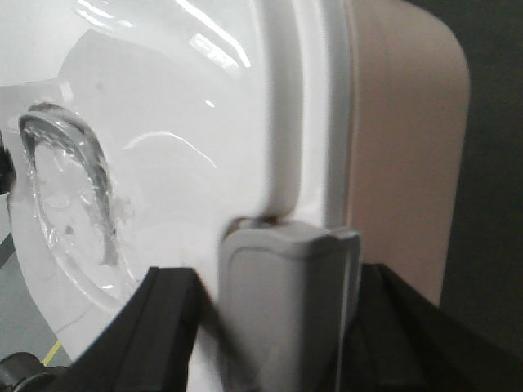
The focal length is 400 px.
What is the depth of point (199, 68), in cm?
9.3
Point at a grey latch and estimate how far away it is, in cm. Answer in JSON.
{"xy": [289, 273], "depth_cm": 7.7}
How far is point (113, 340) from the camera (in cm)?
7.7
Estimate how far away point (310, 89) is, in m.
0.08
